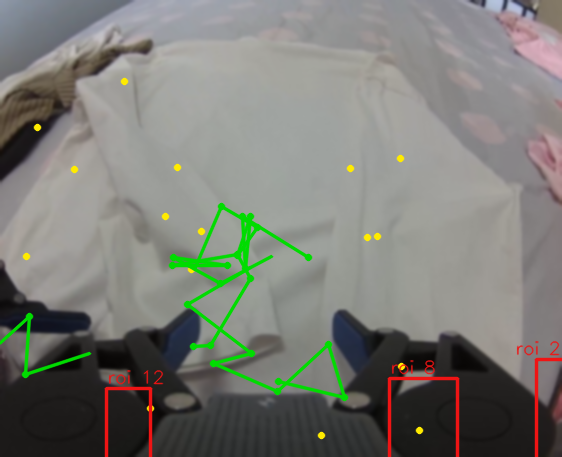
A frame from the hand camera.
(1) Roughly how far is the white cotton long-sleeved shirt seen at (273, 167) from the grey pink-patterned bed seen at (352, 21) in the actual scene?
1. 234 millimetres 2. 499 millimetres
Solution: 2.
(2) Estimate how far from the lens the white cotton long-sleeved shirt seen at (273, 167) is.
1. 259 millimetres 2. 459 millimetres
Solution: 1.
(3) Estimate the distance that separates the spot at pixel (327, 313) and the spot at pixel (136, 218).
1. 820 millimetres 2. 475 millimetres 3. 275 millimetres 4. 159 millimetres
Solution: 4.
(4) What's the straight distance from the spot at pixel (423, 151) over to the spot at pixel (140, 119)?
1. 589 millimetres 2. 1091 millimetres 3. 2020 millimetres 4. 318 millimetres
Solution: 4.
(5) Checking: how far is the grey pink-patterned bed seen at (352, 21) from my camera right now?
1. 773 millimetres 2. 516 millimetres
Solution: 2.
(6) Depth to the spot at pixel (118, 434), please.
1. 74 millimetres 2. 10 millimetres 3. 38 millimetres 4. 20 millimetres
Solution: 3.
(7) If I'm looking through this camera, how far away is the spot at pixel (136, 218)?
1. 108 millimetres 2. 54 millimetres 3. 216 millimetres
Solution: 3.
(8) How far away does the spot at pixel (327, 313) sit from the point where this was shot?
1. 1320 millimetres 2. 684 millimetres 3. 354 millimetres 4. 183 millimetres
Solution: 4.
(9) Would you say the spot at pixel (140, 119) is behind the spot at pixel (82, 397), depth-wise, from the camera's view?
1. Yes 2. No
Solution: 1.
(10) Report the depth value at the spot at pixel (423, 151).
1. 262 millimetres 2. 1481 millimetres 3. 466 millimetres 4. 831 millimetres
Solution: 1.
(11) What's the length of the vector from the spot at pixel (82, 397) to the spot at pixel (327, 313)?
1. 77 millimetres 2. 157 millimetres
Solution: 2.
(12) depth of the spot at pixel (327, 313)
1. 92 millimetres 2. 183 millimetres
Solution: 2.
